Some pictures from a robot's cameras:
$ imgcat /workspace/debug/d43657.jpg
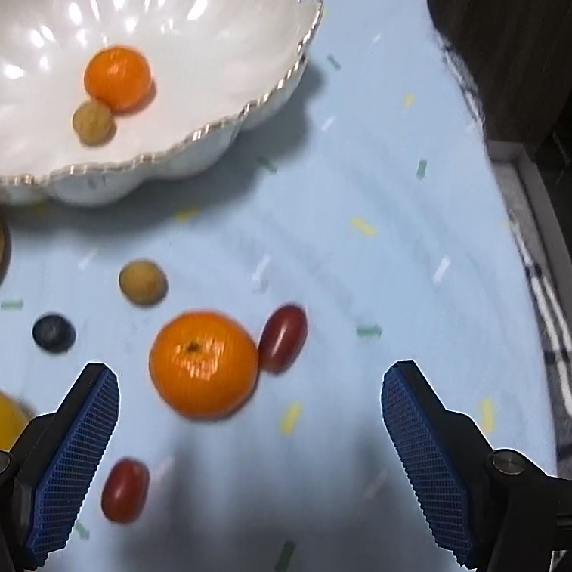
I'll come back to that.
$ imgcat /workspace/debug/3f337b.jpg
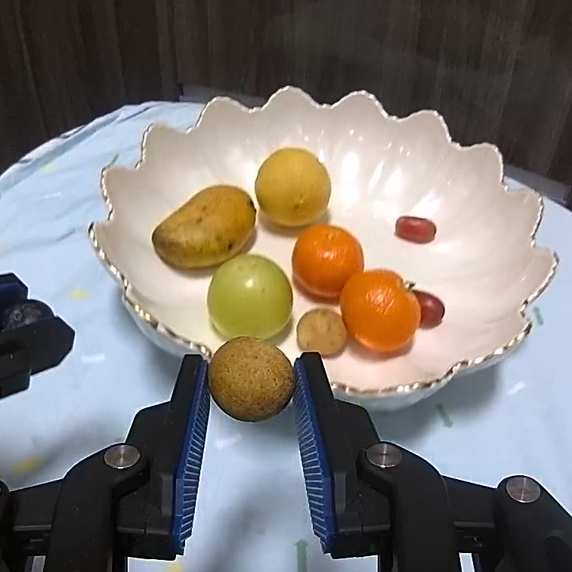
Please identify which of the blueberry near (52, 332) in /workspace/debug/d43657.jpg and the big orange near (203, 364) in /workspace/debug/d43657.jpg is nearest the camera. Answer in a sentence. In the depth comparison of the blueberry near (52, 332) in /workspace/debug/d43657.jpg and the big orange near (203, 364) in /workspace/debug/d43657.jpg, the closer one is the big orange.
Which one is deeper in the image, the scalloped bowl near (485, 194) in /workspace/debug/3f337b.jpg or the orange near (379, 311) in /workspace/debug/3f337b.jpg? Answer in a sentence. Between the orange near (379, 311) in /workspace/debug/3f337b.jpg and the scalloped bowl near (485, 194) in /workspace/debug/3f337b.jpg, the more distant from the lens is the scalloped bowl.
